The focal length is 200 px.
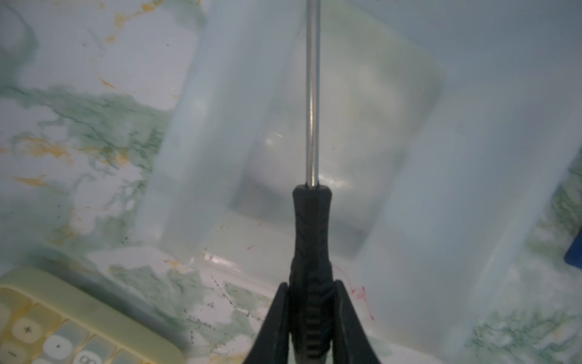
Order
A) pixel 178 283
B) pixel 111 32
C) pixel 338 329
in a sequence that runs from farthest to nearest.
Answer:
1. pixel 178 283
2. pixel 111 32
3. pixel 338 329

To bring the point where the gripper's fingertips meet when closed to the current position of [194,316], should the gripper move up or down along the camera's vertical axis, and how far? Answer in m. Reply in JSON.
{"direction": "down", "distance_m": 0.049}

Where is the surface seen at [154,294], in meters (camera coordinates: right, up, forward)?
(-0.109, -0.081, 0.149)

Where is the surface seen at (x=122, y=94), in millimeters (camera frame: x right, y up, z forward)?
(-112, 48, 126)

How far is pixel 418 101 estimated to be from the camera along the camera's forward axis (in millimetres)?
135

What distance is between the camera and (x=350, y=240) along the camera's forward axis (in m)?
0.150

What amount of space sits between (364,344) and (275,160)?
10.3cm

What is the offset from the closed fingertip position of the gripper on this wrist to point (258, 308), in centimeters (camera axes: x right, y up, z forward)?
(-3.3, -4.4, 6.2)

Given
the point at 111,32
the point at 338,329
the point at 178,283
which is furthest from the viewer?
the point at 178,283

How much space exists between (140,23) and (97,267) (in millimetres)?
155

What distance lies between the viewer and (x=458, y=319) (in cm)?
16.9

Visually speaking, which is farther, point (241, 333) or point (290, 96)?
point (241, 333)

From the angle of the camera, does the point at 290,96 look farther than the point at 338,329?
Yes

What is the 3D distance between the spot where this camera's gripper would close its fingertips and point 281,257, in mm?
58

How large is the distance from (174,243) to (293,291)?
0.108 metres

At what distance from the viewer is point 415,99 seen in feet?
0.443

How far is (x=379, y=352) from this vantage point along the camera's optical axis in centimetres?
17.0

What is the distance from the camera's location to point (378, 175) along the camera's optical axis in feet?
0.469

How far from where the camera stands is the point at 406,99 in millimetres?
135

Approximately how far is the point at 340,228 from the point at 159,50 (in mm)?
159

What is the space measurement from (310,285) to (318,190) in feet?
0.110

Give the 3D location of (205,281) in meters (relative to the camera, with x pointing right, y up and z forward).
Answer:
(-0.072, -0.073, 0.150)

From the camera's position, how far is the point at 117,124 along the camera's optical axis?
0.129m

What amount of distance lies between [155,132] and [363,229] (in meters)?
0.154

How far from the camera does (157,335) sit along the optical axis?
0.491ft

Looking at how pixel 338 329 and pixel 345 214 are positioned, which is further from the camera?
pixel 345 214

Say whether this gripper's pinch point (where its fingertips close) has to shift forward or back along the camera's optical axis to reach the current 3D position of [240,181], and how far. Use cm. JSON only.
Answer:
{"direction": "forward", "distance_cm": 4.5}
